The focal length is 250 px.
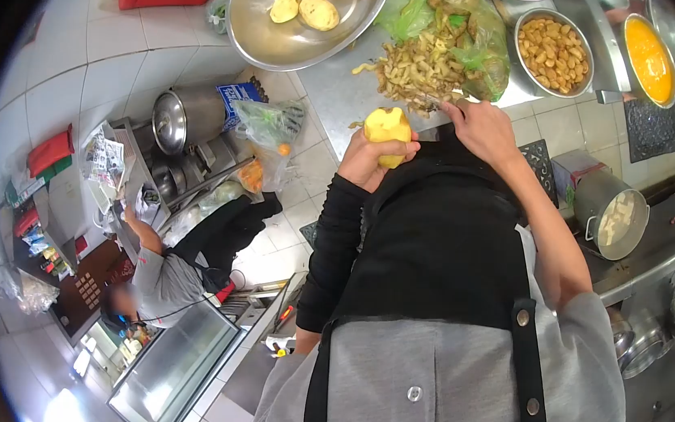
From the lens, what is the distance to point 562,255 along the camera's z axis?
0.246 metres

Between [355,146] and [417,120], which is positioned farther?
[417,120]

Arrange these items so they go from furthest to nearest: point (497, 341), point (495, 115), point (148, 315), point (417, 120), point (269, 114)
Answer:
point (269, 114) → point (148, 315) → point (417, 120) → point (495, 115) → point (497, 341)

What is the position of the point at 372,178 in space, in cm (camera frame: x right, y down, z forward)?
(5.4, -5.0, 37.9)

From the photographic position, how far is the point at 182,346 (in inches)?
68.72

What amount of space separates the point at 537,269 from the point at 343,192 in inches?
13.89

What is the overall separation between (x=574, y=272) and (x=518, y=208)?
5.83 inches

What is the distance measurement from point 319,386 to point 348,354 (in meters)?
0.043

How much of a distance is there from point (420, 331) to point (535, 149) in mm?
1374

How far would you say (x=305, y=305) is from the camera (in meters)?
0.392

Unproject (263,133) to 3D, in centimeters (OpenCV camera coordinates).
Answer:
(-43.5, -45.2, 135.6)

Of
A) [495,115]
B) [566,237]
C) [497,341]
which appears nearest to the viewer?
[497,341]

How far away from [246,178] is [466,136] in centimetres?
169.0

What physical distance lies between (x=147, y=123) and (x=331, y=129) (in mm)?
1343

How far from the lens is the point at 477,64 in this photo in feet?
1.039

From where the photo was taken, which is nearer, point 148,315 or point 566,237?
point 566,237

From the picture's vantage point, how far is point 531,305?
15.5cm

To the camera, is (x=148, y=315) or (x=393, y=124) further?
(x=148, y=315)

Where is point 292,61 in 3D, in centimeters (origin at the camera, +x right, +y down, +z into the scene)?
(-10.6, -33.3, 47.7)

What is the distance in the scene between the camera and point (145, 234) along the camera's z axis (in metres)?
0.947

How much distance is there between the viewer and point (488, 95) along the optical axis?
34.5cm

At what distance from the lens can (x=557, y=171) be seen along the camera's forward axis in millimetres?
940

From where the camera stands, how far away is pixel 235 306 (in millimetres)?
2433
